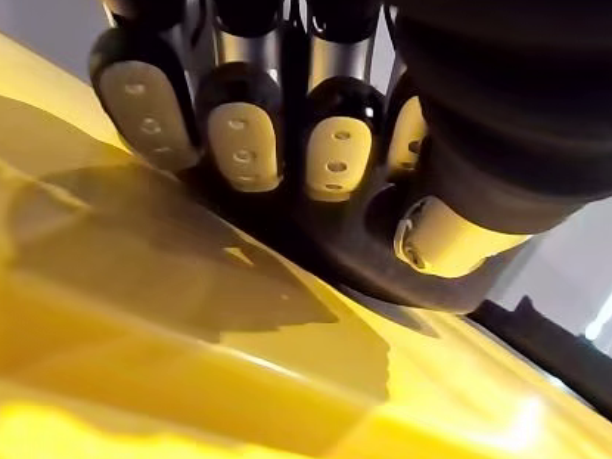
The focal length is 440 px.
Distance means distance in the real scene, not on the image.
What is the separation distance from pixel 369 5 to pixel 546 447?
10.6 centimetres

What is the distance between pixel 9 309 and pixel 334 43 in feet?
0.263

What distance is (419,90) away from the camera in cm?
7.7

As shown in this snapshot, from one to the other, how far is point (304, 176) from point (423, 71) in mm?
60

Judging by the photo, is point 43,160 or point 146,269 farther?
point 43,160

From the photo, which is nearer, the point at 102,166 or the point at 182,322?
the point at 182,322

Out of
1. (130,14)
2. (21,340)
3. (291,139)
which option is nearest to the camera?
(21,340)

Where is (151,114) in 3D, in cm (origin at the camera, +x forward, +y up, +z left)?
(10.9, 2.7, 3.7)

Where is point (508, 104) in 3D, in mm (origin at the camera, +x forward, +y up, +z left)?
(60, 18, -28)

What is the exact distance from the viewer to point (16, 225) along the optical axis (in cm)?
6.5

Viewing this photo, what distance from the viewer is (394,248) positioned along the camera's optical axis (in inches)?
4.73

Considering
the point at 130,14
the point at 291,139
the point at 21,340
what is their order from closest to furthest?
the point at 21,340
the point at 130,14
the point at 291,139

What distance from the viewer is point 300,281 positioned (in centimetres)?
12.3

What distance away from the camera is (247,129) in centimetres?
10.9

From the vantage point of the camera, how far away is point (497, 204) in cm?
8.2

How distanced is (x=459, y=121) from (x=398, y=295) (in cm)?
9.0

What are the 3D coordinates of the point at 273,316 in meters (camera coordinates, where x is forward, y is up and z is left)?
(0.084, -0.016, 0.006)

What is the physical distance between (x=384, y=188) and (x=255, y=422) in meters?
0.070

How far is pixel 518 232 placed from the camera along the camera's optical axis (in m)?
0.091

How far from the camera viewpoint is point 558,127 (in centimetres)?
5.9

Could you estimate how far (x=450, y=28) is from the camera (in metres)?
0.058

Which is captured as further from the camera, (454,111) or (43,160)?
(43,160)

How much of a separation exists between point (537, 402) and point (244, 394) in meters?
0.131
